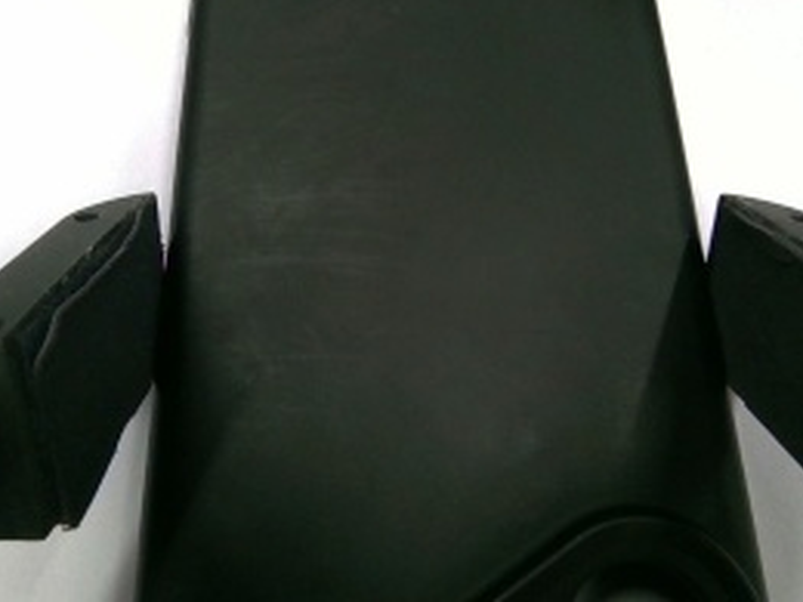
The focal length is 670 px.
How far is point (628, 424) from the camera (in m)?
0.083
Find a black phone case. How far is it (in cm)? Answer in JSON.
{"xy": [443, 424], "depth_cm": 8.2}
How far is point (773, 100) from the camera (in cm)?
11.6
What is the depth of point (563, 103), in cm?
9.5
